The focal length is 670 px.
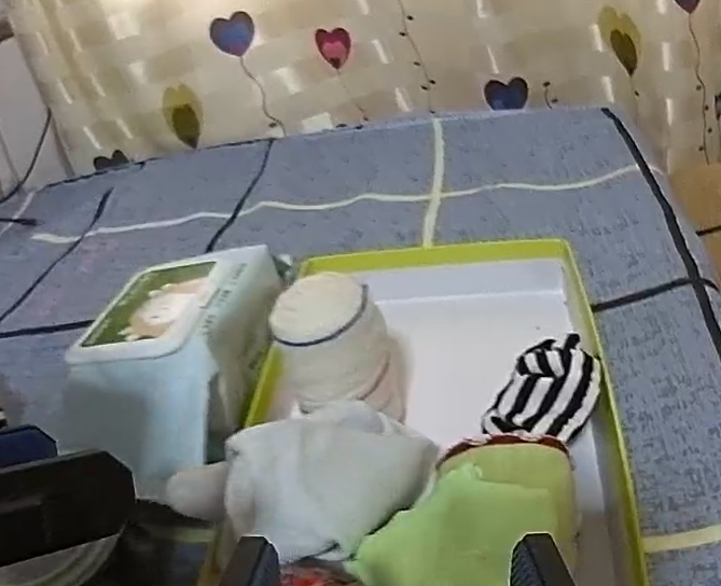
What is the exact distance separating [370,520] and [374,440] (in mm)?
34

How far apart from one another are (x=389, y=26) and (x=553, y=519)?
0.614 meters

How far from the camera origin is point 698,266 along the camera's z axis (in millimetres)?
349

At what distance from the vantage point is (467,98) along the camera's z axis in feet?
2.301

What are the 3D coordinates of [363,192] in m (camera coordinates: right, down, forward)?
(0.002, -0.082, 0.533)

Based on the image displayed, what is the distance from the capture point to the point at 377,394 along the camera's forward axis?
28.2 centimetres

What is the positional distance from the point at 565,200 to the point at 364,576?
12.96 inches

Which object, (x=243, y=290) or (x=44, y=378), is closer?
(x=243, y=290)

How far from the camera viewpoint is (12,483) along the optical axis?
0.373ft

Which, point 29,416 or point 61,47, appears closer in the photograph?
point 29,416

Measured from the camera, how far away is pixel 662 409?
0.915ft

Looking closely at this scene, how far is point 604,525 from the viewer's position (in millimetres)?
229

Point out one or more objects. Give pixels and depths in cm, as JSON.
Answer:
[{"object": "green cloth", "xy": [469, 567], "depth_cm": 18.4}]

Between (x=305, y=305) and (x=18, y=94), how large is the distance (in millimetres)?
768

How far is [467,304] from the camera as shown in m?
0.378

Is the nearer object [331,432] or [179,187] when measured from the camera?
[331,432]

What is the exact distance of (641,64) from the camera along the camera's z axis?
62.9 cm

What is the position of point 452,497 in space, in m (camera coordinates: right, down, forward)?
(0.031, 0.069, 0.216)
